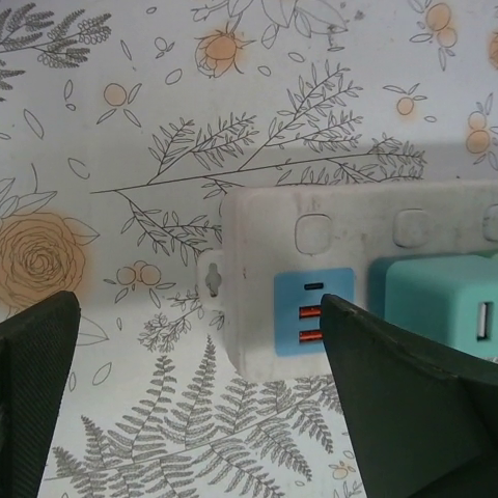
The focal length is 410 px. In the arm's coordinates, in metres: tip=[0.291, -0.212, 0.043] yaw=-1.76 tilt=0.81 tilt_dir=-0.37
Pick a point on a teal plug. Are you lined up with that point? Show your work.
Teal plug: at (447, 305)
Spot straight below the gripper: (184, 285)
Error right in the picture ≈ 0.069 m
Error up in the picture ≈ 0.004 m
Picture right, in the arm's axes = (cos(yaw), sin(yaw)) = (cos(-1.76), sin(-1.76)) = (-0.188, -0.982)
Picture up, in the arm's axes = (-sin(yaw), cos(yaw)) = (0.982, -0.188)
Move = error right · picture right + error up · picture up = 0.069 · (-0.188, -0.982) + 0.004 · (0.982, -0.188) = (-0.009, -0.069) m
Target = tip + move = (0.291, -0.212) + (-0.009, -0.069) = (0.282, -0.281) m
Length of the move = √((-0.009)² + (-0.069)²) = 0.070 m
Lined up (within 0.02 m)? 0.070 ≥ 0.02, so no
